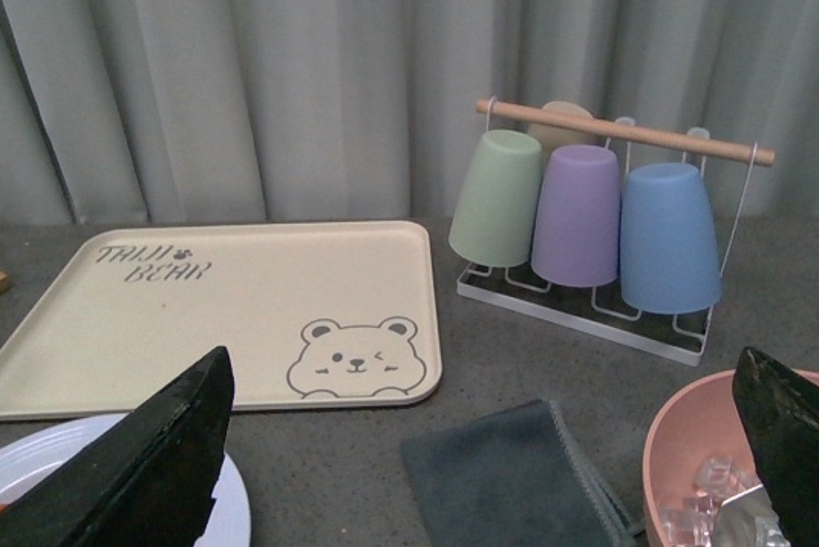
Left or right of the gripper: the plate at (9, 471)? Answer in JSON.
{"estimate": "left"}
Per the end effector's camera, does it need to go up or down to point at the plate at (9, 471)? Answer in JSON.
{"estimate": "down"}
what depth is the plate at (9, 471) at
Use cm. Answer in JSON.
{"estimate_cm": 40.6}
